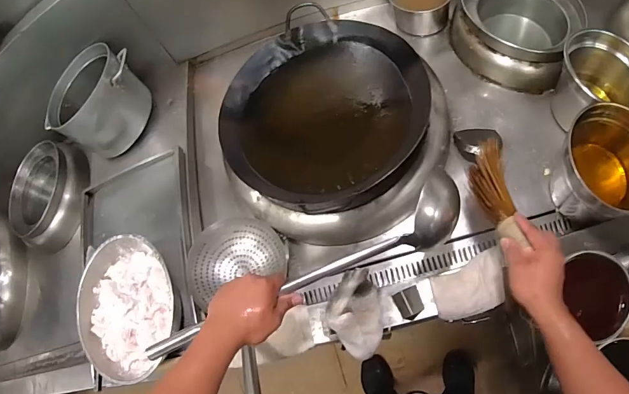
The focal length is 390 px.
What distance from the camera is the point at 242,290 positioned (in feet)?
1.804

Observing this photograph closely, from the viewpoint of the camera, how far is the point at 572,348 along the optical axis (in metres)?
0.409

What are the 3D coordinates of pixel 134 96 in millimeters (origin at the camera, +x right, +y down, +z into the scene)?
(-522, -285, 1004)

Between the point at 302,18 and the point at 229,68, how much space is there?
0.428 meters

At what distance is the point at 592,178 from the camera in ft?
2.344

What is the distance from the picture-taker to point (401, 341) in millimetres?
1412

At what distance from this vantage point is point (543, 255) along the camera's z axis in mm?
499

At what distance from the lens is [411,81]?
77.3 cm

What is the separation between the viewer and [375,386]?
1.408 metres

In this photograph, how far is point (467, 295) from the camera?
0.697 meters

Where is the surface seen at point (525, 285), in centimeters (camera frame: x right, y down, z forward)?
(29.6, 12.5, 48.8)

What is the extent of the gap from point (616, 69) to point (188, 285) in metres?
1.136

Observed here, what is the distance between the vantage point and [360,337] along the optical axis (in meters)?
0.666

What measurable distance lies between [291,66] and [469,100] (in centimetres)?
45.5

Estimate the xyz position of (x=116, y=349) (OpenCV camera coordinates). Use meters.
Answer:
(-0.485, 0.333, 0.786)

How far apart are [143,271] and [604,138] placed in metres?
1.035
